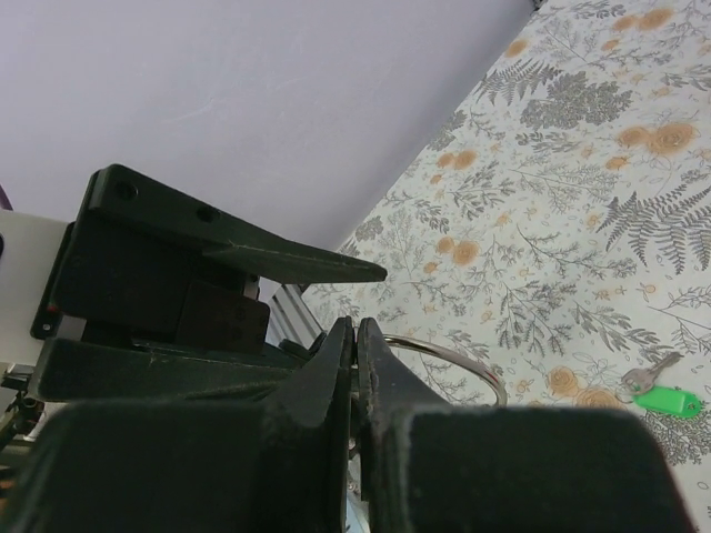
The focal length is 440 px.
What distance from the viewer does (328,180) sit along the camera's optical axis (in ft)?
2.65

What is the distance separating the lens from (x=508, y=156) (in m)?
0.63

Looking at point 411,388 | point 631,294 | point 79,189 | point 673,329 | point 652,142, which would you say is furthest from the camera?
point 79,189

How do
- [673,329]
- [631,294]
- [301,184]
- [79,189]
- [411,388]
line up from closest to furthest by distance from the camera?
[411,388]
[673,329]
[631,294]
[79,189]
[301,184]

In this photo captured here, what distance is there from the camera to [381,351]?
0.357ft

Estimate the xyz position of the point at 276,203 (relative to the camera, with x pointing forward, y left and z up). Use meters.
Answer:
(0.785, 0.150, 0.122)

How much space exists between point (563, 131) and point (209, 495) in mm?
657

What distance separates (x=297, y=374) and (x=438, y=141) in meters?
0.73

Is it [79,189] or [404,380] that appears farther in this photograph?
[79,189]

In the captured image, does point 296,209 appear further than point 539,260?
Yes

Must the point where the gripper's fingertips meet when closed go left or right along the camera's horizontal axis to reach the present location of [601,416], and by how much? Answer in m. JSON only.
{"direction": "right", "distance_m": 0.020}

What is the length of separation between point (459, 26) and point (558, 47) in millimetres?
190

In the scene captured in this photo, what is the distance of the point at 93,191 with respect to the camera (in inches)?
6.68

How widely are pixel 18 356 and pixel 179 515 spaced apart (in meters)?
0.18

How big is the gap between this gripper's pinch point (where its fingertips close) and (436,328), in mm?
433

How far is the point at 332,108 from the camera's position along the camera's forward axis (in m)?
0.75

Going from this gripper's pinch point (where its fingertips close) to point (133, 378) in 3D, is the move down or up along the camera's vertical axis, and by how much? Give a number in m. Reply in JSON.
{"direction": "down", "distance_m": 0.021}

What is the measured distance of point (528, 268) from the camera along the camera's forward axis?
0.52 m

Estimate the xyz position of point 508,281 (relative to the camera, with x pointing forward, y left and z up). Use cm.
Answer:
(52.8, -18.1, -1.2)

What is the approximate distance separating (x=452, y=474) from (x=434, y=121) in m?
0.86

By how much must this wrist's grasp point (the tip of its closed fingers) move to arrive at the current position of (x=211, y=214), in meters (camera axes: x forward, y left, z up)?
(0.035, 0.062, 0.043)

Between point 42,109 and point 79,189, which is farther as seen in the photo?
point 79,189

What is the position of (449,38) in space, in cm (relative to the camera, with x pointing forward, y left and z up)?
(77.8, -16.2, 42.1)

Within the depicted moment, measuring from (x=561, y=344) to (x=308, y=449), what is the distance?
18.10 inches

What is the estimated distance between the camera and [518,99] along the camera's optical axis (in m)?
0.68

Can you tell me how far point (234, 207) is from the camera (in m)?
0.76

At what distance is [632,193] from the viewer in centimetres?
47.7
